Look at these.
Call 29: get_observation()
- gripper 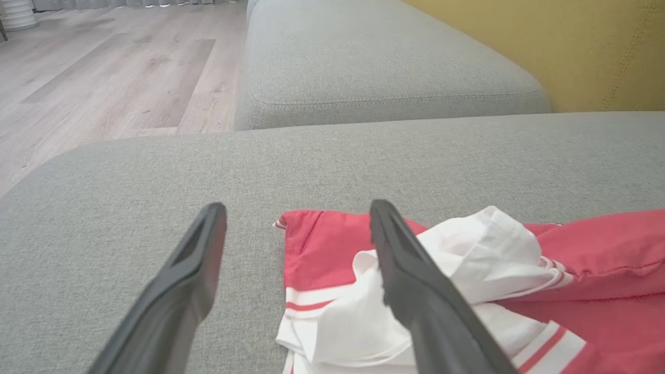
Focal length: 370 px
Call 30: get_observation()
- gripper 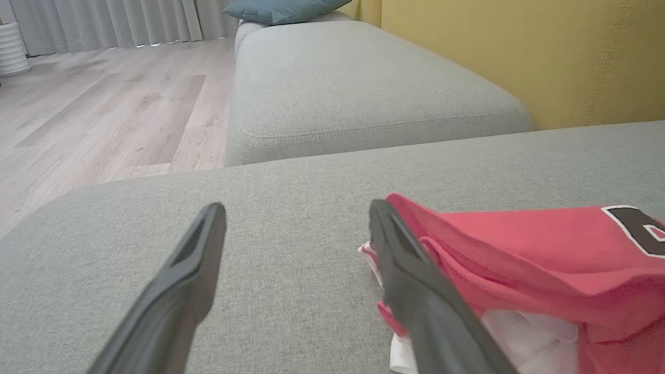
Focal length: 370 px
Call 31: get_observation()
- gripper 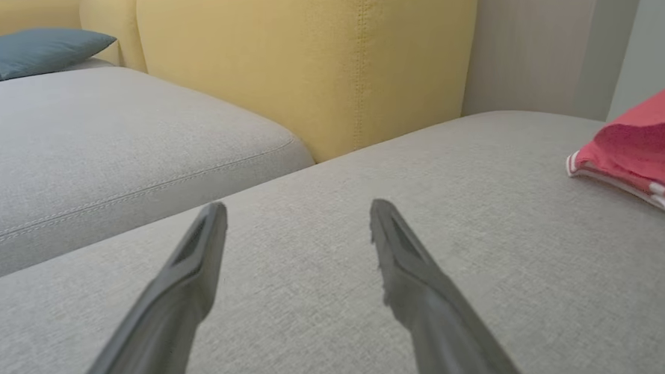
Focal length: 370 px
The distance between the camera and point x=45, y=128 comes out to 530 millimeters.
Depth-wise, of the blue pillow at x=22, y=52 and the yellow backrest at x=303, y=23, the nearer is the yellow backrest.
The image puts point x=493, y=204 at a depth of 282 millimeters.
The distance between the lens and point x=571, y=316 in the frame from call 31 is 186 millimeters.
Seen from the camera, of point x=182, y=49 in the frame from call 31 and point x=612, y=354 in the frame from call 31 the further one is point x=182, y=49 in the frame from call 31.
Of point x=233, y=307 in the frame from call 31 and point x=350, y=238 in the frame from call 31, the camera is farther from point x=350, y=238 in the frame from call 31.
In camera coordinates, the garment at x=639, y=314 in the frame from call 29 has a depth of 226 millimeters.
